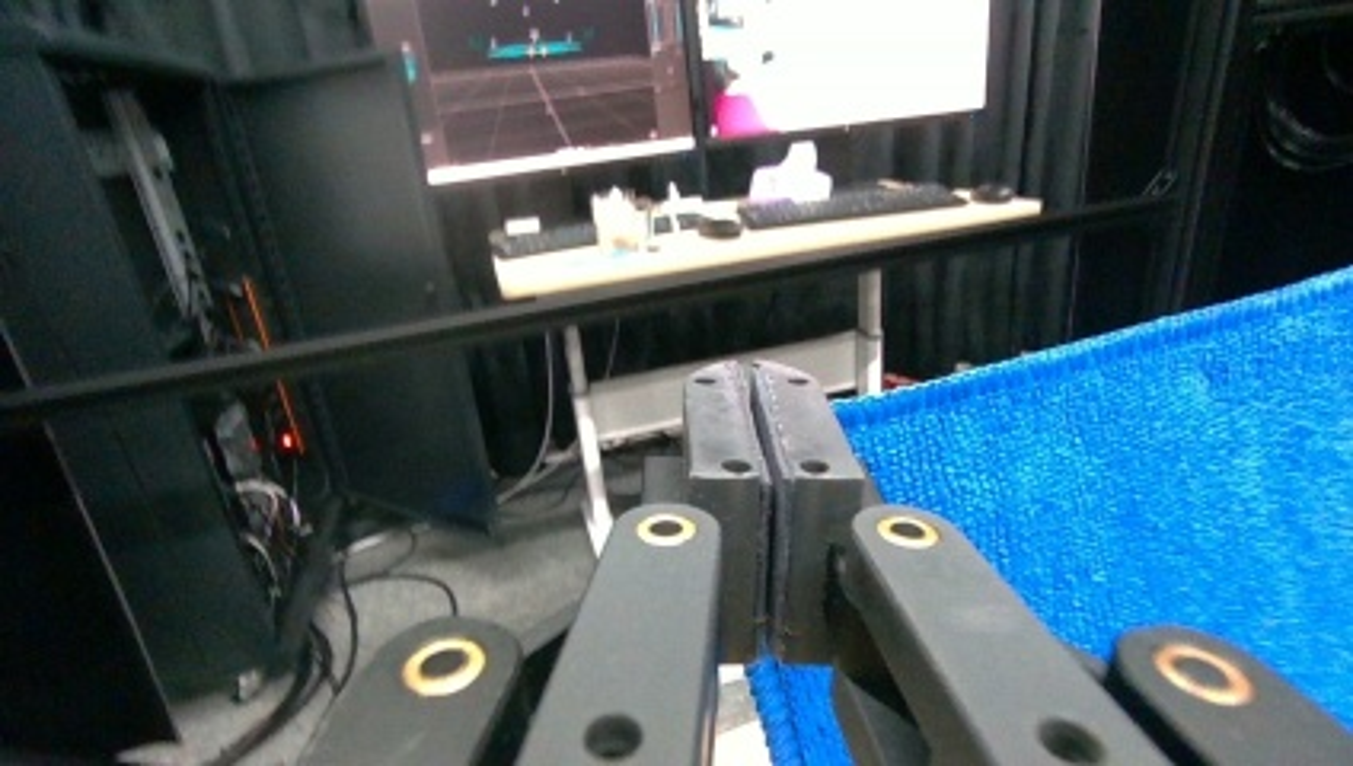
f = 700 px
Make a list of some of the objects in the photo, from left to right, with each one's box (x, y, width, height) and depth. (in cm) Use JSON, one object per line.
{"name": "black metal cabinet", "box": [0, 29, 281, 718], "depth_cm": 112.0}
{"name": "computer monitor", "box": [367, 0, 329, 185], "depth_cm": 130.2}
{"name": "black keyboard", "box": [488, 214, 211, 45], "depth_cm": 133.1}
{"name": "white desk", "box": [495, 198, 545, 354], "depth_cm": 163.8}
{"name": "computer monitor", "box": [696, 0, 293, 144], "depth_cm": 145.6}
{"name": "black computer mouse", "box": [696, 217, 48, 22], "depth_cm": 124.8}
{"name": "black keyboard", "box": [740, 182, 227, 48], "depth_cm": 134.1}
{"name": "black computer mouse", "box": [970, 182, 45, 22], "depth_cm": 131.4}

